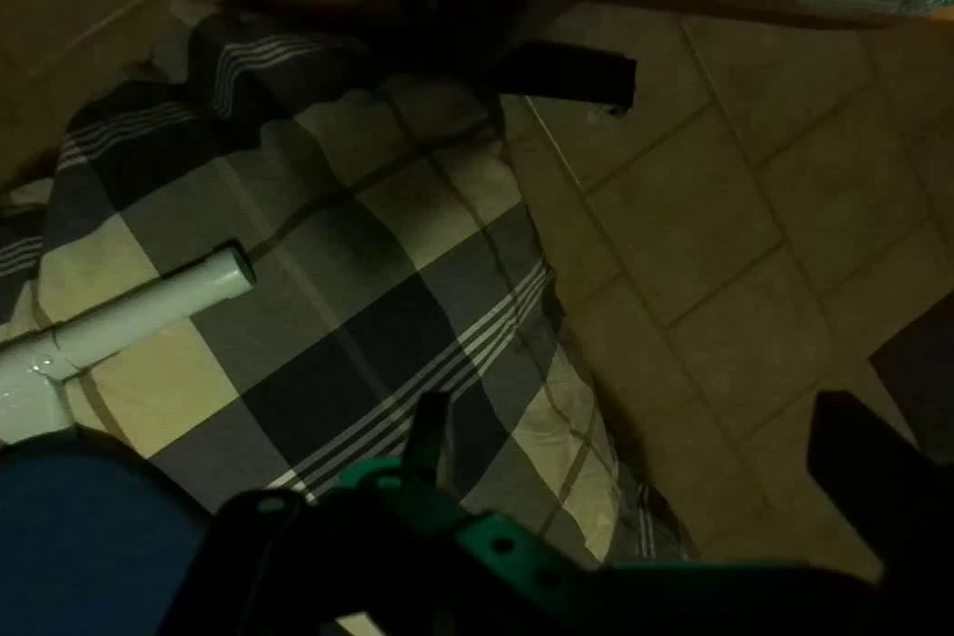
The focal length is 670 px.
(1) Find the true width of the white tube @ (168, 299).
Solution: 3.2 cm, roughly.
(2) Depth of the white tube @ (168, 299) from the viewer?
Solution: It's 45.4 cm away.
